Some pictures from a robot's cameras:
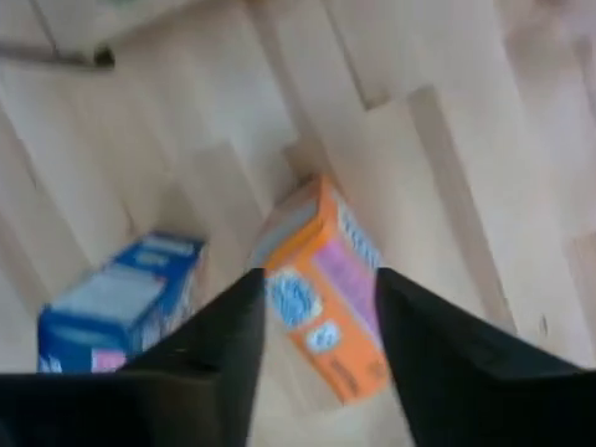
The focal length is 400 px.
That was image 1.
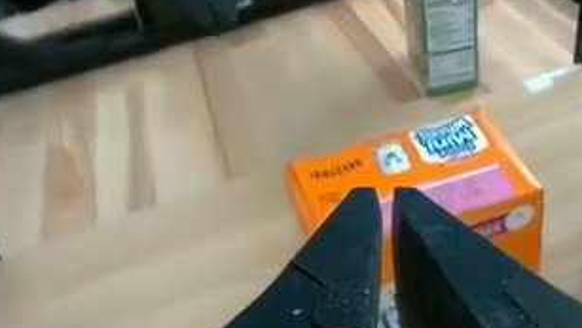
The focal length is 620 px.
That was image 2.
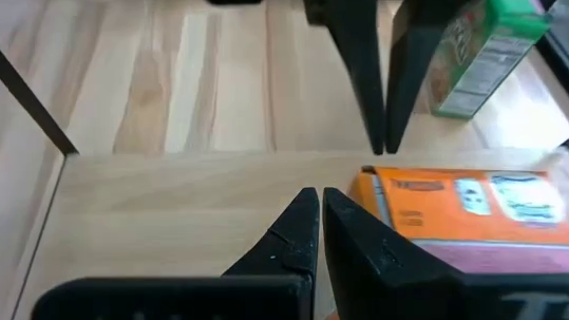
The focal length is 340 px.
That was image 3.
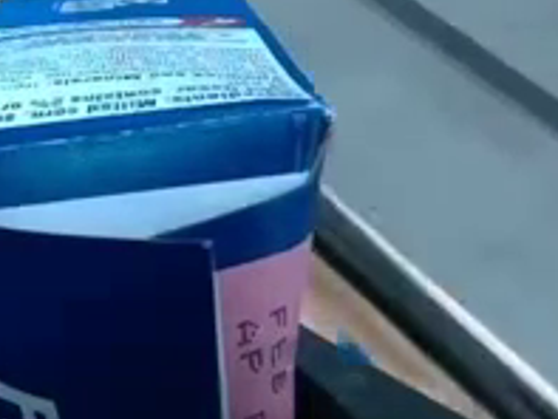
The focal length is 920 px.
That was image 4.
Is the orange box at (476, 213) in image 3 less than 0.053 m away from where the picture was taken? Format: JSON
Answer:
{"estimate": false}
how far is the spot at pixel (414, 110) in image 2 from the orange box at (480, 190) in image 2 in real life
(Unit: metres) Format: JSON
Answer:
{"estimate_m": 0.304}
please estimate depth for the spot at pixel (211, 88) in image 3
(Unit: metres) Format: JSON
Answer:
{"estimate_m": 0.350}
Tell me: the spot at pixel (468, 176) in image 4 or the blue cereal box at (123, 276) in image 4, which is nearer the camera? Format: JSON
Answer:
{"estimate": "blue cereal box at (123, 276) in image 4"}
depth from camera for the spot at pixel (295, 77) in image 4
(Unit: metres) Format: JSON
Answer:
{"estimate_m": 0.088}
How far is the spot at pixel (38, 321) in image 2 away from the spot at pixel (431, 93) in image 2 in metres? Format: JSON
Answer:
{"estimate_m": 0.313}
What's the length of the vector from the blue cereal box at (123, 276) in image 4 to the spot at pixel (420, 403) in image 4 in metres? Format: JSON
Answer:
{"estimate_m": 0.030}
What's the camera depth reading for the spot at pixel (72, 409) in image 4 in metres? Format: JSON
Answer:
{"estimate_m": 0.079}
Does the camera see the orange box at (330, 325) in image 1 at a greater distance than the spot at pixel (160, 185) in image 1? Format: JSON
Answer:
{"estimate": false}
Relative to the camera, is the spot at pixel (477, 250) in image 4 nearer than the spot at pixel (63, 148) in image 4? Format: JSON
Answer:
{"estimate": false}
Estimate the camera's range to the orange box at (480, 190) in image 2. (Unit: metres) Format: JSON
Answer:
{"estimate_m": 0.181}
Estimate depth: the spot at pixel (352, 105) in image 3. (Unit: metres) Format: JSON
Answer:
{"estimate_m": 0.353}
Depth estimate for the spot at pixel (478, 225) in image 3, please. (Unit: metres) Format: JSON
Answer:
{"estimate_m": 0.106}
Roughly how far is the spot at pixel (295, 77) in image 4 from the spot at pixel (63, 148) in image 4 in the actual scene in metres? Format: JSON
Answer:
{"estimate_m": 0.024}
